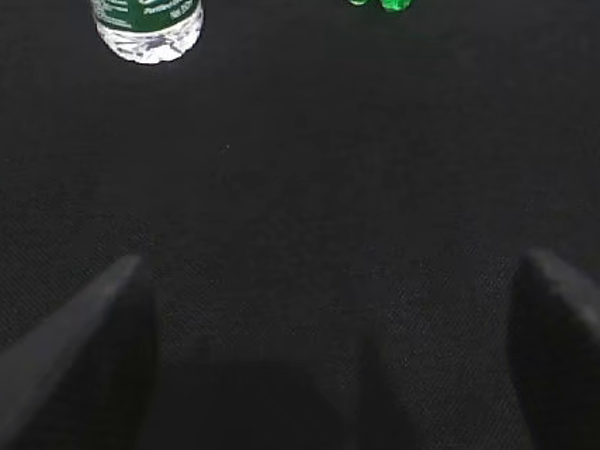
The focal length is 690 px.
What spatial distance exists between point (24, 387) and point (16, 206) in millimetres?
259

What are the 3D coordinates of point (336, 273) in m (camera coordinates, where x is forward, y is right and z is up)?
(0.302, 0.016, -0.021)

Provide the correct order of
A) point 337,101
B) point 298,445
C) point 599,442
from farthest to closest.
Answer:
point 337,101 > point 298,445 > point 599,442

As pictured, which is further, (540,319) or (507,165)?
(507,165)

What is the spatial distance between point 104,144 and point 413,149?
15.1cm

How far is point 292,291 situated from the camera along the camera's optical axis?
29.8 cm

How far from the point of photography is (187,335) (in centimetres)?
28.8

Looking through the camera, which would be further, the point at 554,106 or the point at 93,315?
the point at 554,106

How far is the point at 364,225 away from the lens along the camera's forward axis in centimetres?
31.4

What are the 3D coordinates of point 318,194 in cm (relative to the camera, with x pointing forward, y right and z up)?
(32.4, 0.9, 1.4)

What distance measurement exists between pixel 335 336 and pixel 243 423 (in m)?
0.049

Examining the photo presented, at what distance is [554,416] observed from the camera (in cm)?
10.2

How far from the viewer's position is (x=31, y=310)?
295 mm

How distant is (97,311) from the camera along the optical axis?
10.1 cm

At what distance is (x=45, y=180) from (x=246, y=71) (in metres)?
0.115

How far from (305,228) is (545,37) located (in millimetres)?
187

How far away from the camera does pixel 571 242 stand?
0.308 meters

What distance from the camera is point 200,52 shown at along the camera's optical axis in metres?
0.375

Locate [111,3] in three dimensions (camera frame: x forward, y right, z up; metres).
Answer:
(0.331, -0.090, 0.107)

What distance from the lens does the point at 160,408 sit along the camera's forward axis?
27.3 cm

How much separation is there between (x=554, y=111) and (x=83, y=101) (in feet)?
0.796

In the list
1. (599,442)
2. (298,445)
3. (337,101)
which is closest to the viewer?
(599,442)

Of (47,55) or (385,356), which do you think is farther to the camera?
(47,55)
